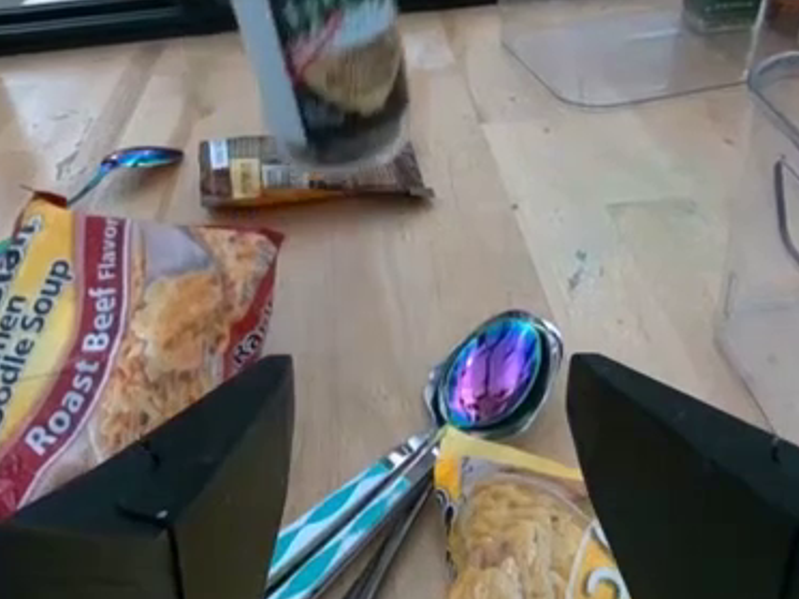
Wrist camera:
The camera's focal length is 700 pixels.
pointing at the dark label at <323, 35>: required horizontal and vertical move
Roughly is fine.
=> left 2 centimeters, up 4 centimeters
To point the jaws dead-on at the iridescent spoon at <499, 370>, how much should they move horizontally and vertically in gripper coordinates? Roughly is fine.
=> right 4 centimeters, down 7 centimeters
